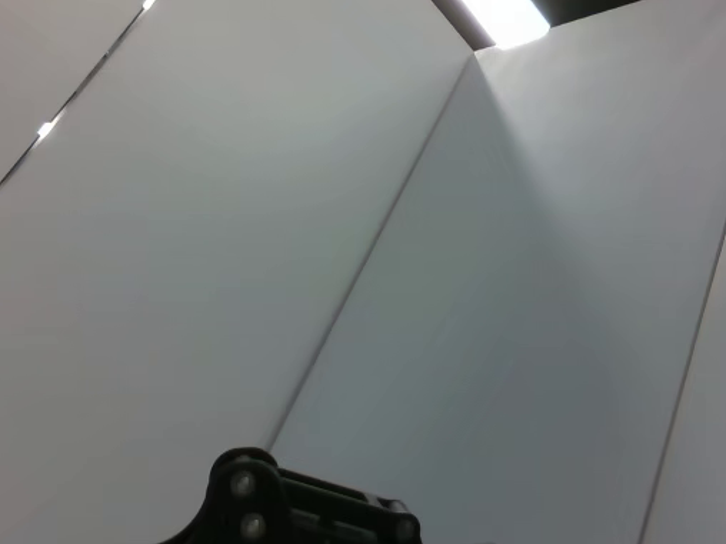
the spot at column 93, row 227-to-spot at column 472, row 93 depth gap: 268mm
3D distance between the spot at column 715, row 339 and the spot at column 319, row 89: 515mm
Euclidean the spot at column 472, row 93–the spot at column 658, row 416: 543mm
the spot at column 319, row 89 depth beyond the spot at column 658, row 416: 342mm
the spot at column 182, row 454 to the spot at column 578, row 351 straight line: 377mm
